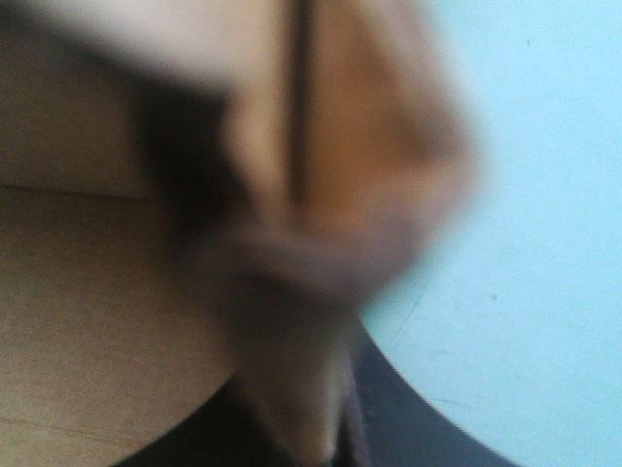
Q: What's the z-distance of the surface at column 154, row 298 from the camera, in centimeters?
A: Somewhere near 23.6 centimeters.
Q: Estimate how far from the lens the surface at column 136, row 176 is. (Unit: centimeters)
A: Depth: 25.7 centimeters.
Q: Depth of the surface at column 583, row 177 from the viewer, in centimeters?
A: 26.3 centimeters from the camera.
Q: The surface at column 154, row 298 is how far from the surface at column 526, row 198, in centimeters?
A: Close to 20.1 centimeters.
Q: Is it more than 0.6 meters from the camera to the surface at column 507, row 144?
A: no
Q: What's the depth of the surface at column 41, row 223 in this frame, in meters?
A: Depth: 0.260 meters.
